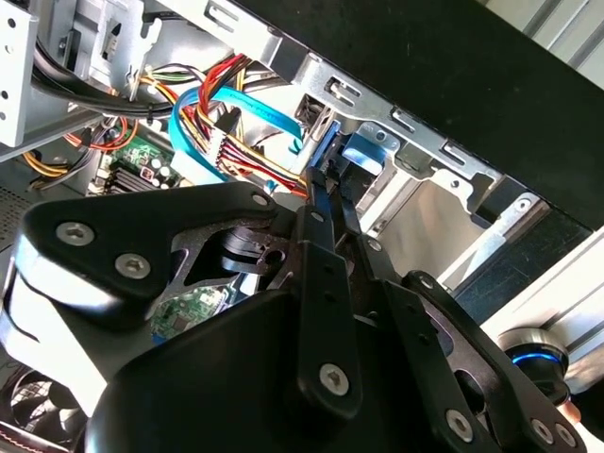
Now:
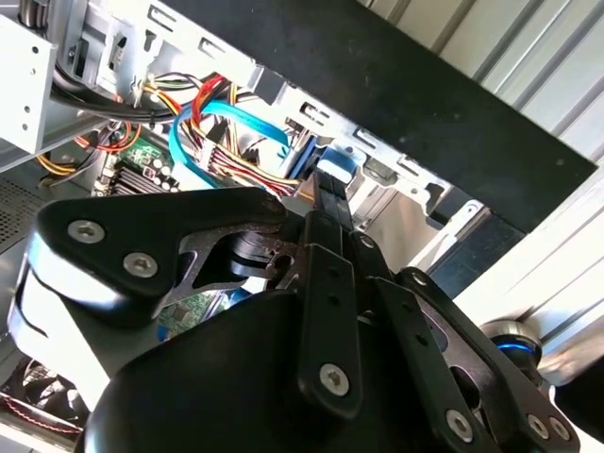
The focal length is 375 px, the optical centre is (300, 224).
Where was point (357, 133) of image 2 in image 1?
[392, 114]
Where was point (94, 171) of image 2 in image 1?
[88, 172]
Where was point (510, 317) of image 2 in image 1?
[533, 324]
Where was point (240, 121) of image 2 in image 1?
[249, 110]
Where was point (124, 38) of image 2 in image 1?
[118, 24]
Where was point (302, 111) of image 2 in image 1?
[327, 89]
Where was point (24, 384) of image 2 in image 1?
[12, 404]
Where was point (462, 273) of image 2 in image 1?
[512, 278]
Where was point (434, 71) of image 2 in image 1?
[492, 34]
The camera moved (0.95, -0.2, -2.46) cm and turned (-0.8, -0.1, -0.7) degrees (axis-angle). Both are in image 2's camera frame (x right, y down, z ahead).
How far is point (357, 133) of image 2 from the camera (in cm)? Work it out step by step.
Same point in image 1: (392, 114)
Lens distortion: small
Without the rotation = (392, 114) rotated by (0.8, 0.1, 0.7) degrees = (394, 109)
Disparity in x = 394 - 357 = 37 px
Pixels from centre = 394 - 300 = 94 px
Depth = (focal length × move right - pixels from centre × move ahead) / disparity = (375 × 0.95 - 94 × (-2.46)) / 37 = (356.25 - (-231.24)) / 37 = 587.49 / 37 = 15.9 cm
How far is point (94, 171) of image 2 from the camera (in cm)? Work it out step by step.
Same point in image 1: (88, 172)
Lens distortion: small
Without the rotation = (88, 172) rotated by (0.8, 0.1, 0.7) degrees = (89, 164)
Disparity in y = 164 - 171 = -7 px, too small to triangulate
Depth by eye ≈ 37.1 cm
